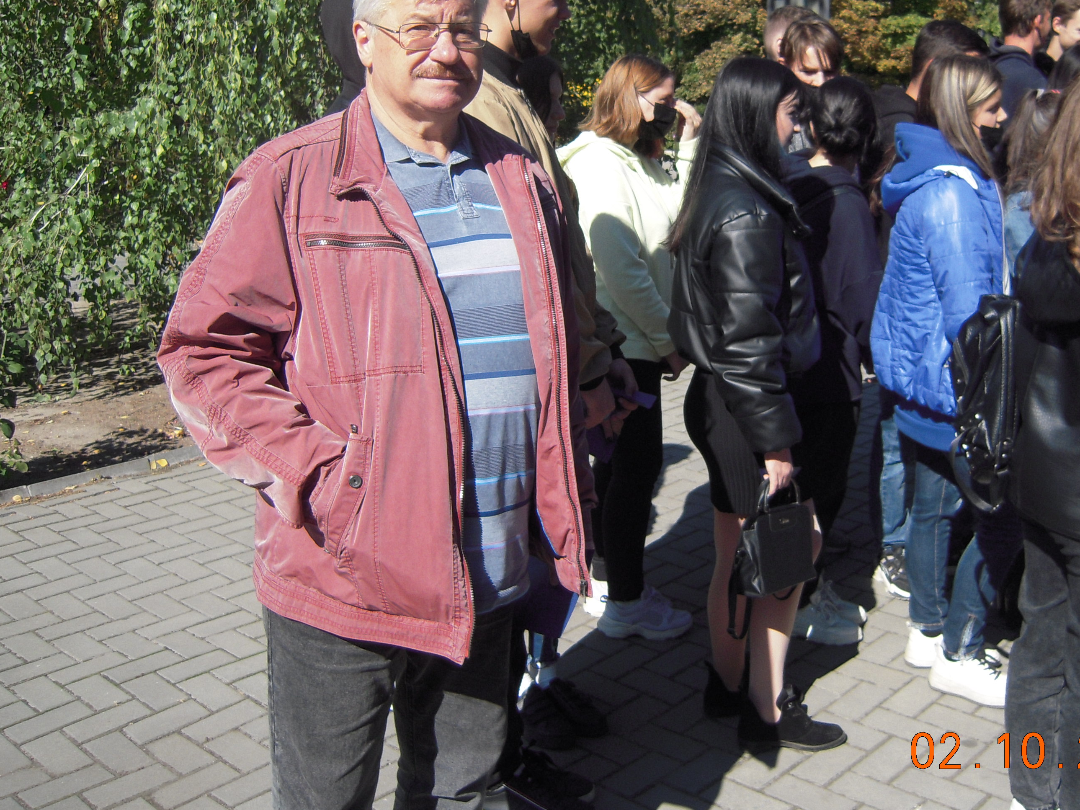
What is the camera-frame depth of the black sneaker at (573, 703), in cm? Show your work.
Edge pixels: (556, 677), (598, 737)
Actual span parallel to the image plane ≈ 18.5 cm
Span in pixels = √((598 − 556)² + (737 − 677)²) = 73 px
Focal length ≈ 1240 px
Depth = focal length × actual span ÷ span in pixels = 1240 × 18.5 ÷ 73 = 314.2 cm
